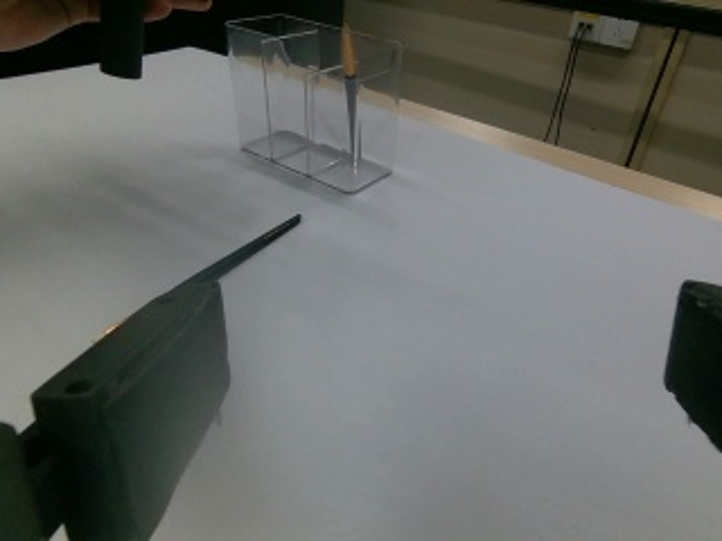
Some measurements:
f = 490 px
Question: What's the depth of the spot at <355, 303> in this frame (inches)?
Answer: The distance from the camera to the spot at <355, 303> is 10.7 inches.

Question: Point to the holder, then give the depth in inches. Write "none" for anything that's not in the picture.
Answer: <312, 102>, 13.7 inches

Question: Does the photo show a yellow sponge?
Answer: No

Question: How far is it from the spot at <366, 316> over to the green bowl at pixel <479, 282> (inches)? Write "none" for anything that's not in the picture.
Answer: none

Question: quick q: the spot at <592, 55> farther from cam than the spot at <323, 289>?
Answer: Yes

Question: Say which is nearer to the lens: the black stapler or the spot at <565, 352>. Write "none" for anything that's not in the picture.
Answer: none

